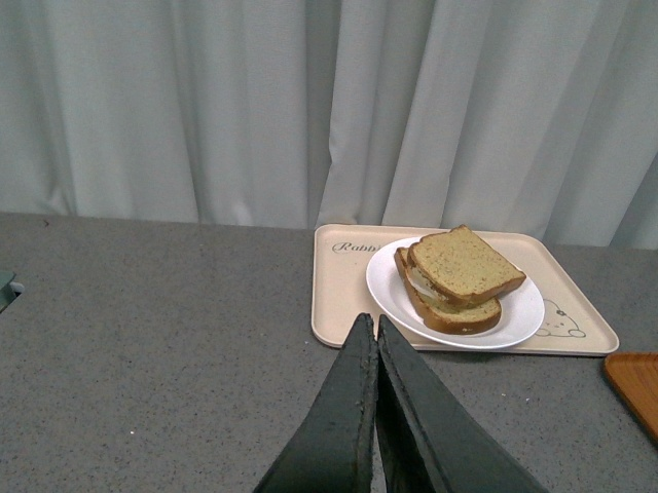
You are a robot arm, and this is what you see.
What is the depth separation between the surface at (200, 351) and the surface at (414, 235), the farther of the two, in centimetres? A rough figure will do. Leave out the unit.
23
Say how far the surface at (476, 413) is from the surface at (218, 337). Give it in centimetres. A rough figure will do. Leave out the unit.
29
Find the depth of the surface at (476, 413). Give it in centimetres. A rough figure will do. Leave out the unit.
41
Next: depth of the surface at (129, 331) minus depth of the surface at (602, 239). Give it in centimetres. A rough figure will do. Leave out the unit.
-24
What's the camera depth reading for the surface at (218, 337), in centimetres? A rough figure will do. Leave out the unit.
47
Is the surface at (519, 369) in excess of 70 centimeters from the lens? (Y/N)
N
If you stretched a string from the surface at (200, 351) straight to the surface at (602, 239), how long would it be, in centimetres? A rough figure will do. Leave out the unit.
68
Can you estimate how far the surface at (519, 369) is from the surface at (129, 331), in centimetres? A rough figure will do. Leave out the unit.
45
